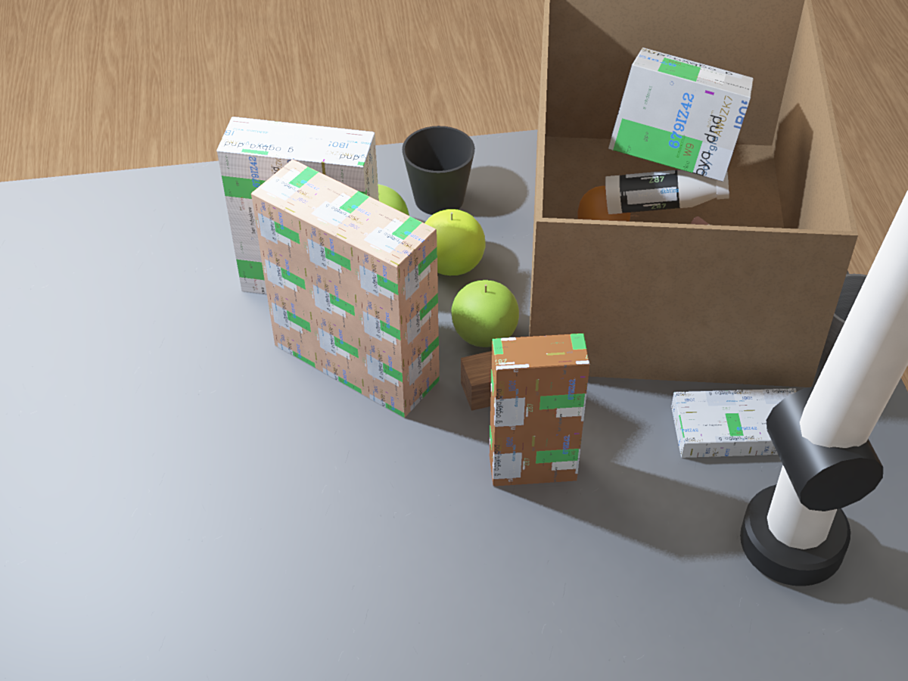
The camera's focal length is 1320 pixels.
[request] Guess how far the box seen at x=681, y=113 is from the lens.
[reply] ~1.40 m
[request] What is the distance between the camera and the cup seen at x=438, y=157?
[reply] ~1.59 m
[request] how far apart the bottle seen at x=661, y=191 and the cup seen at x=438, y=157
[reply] ~0.29 m
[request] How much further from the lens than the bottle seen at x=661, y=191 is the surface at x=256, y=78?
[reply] ~1.37 m
